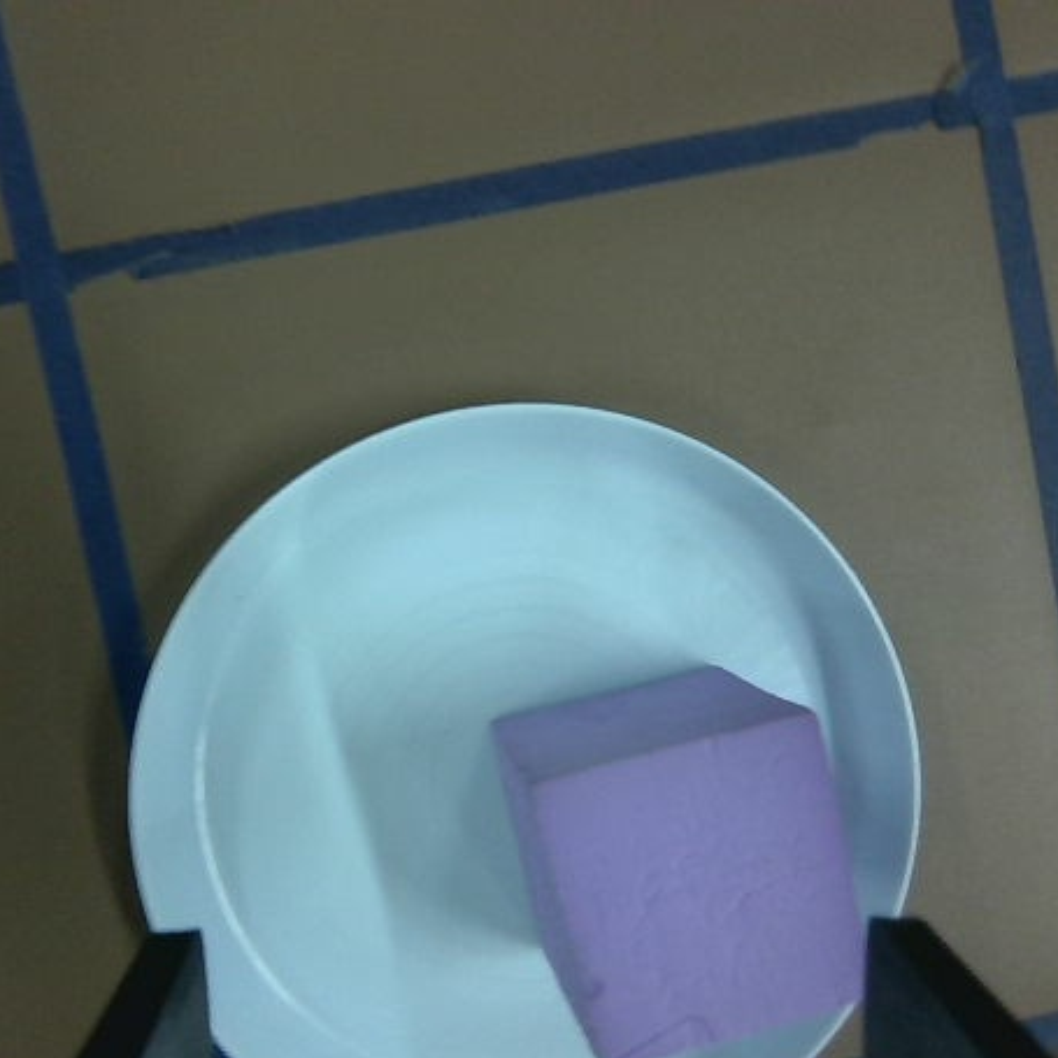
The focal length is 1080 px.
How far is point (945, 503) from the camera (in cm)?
27.5
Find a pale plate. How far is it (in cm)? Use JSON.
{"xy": [482, 563], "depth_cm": 26.5}
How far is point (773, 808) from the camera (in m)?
0.222
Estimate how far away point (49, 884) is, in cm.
26.5
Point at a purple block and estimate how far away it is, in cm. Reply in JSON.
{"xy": [673, 801], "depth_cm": 22.1}
